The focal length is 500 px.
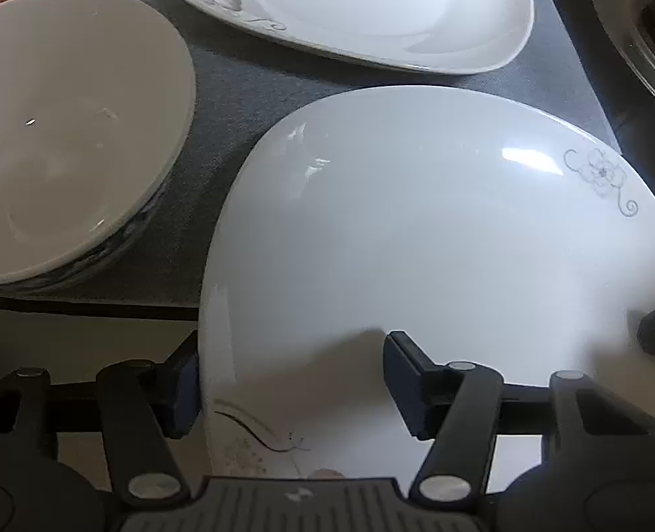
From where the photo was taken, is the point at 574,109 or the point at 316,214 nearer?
the point at 316,214

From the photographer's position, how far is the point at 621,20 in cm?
29.6

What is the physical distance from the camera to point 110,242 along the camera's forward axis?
0.122 m

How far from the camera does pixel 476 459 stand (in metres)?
0.070

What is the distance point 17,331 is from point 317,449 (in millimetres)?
113

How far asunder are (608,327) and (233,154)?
173 mm

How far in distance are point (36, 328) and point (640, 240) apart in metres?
0.246

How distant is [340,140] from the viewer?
0.167 m

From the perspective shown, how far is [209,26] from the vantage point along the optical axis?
21.9 centimetres

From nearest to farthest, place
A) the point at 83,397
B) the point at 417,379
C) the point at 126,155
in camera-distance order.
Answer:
1. the point at 83,397
2. the point at 417,379
3. the point at 126,155

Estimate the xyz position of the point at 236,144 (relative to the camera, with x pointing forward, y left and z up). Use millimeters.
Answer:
(197, 37, 50)

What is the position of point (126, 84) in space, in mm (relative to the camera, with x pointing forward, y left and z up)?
(155, 71, 63)

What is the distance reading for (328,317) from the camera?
0.514 feet

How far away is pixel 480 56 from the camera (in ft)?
0.692

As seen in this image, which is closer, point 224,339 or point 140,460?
point 140,460

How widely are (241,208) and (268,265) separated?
0.019m

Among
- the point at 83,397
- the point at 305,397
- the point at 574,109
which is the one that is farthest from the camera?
the point at 574,109

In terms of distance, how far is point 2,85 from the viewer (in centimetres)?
14.5

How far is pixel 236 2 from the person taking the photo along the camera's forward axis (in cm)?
21.8

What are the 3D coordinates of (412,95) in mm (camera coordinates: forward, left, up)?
(177, -33, 64)

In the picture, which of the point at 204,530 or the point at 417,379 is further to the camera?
the point at 417,379

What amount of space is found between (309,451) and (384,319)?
0.051 meters

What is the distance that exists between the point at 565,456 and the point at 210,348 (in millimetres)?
93
